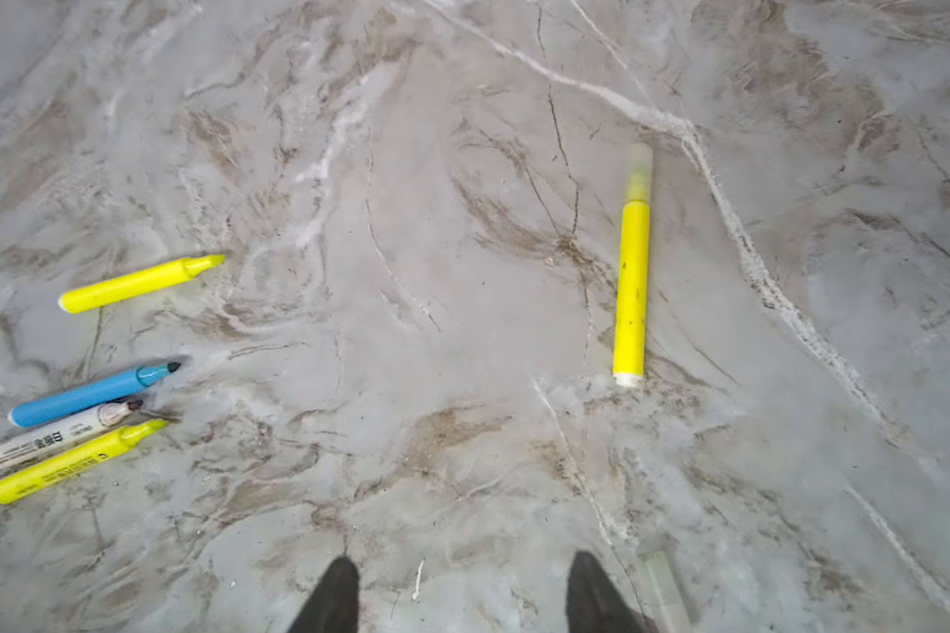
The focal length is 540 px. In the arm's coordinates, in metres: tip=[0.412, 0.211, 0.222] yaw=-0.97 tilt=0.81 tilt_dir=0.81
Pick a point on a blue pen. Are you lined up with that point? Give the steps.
Blue pen: at (132, 382)
Going straight down, the gripper lands at: (538, 504)
Error right in the image ≈ -0.253 m
Error up in the image ≈ 0.067 m
Image right, in the arm's axes = (cos(yaw), sin(yaw)) = (cos(-0.97), sin(-0.97)) = (0.565, -0.825)
Image up, in the arm's axes = (-sin(yaw), cos(yaw)) = (0.825, 0.565)
Move = error right × image right + error up × image up = -0.253 × (0.565, -0.825) + 0.067 × (0.825, 0.565) = (-0.088, 0.247) m
New position = tip + move = (0.412, 0.211) + (-0.088, 0.247) = (0.324, 0.458) m
Distance to move = √((-0.088)² + 0.247²) = 0.262 m
Lined up (within 0.02 m)? 0.262 ≥ 0.02, so no
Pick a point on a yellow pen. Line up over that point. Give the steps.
Yellow pen: at (116, 442)
Going straight down, the gripper lands at: (538, 504)
Error right in the image ≈ -0.259 m
Error up in the image ≈ 0.033 m
Image right, in the arm's axes = (cos(yaw), sin(yaw)) = (cos(-0.97), sin(-0.97)) = (0.565, -0.825)
Image up, in the arm's axes = (-sin(yaw), cos(yaw)) = (0.825, 0.565)
Move = error right × image right + error up × image up = -0.259 × (0.565, -0.825) + 0.033 × (0.825, 0.565) = (-0.119, 0.232) m
New position = tip + move = (0.412, 0.211) + (-0.119, 0.232) = (0.293, 0.443) m
Distance to move = √((-0.119)² + 0.232²) = 0.261 m
Lined up to begin with (within 0.02 m)? 0.261 ≥ 0.02, so no
